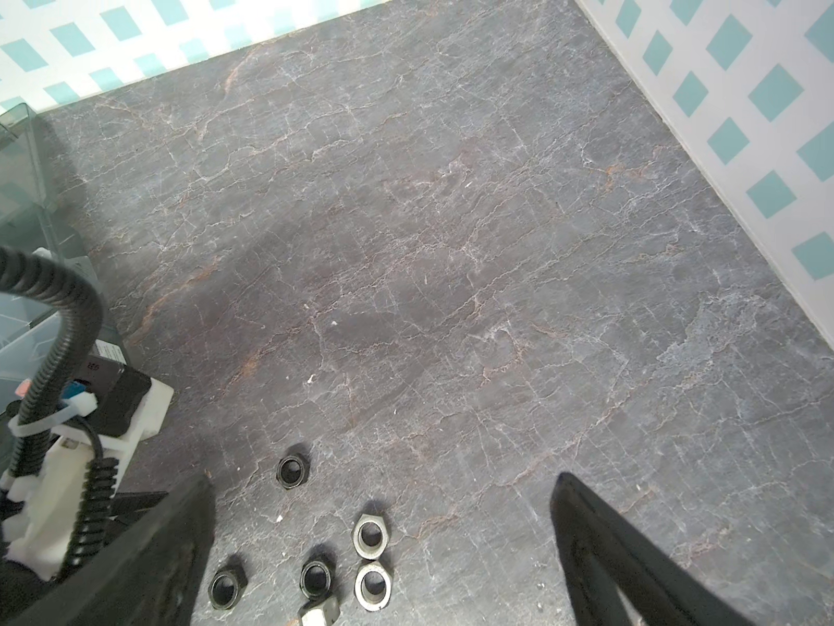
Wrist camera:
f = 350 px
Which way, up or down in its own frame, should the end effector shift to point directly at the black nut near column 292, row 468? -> It's down.
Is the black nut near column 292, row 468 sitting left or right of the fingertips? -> That's left.
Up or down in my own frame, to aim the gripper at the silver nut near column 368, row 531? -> The gripper should go down.
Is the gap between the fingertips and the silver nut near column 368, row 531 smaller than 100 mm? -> No.
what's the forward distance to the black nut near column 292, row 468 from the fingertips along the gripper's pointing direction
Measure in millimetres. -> 119 mm forward.
